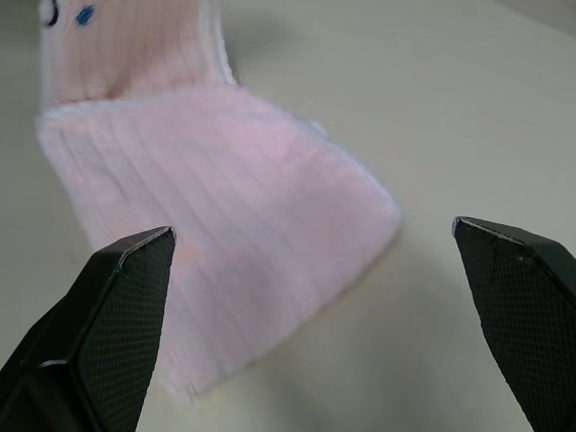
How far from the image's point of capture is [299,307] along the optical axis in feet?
0.60

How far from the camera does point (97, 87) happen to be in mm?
253

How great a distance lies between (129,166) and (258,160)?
74 mm

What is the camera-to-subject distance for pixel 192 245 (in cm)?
19.9

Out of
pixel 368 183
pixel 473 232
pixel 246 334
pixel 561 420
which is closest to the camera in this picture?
pixel 561 420

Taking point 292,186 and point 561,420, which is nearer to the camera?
point 561,420

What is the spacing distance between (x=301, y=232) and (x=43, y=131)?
0.17 m

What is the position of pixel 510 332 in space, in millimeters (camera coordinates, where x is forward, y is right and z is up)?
(78, 43, -23)

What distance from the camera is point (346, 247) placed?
0.682ft

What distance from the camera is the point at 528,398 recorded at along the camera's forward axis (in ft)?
0.24

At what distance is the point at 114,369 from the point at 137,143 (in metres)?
0.20

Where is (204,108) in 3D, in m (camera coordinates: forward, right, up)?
(0.262, -0.055, 0.071)

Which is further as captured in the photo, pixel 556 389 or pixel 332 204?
pixel 332 204

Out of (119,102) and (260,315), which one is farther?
(119,102)

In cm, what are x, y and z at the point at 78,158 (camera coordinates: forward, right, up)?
(22.5, -12.0, 3.3)

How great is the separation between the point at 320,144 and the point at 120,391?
0.21m

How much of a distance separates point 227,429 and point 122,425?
9.7 cm

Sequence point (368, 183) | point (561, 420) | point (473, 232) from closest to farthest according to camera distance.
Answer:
point (561, 420) < point (473, 232) < point (368, 183)

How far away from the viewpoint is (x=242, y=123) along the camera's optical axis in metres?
0.26

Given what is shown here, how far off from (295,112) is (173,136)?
8.4 cm

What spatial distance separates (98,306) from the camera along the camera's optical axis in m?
0.06

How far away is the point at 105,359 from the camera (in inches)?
2.46

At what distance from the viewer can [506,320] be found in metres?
0.08
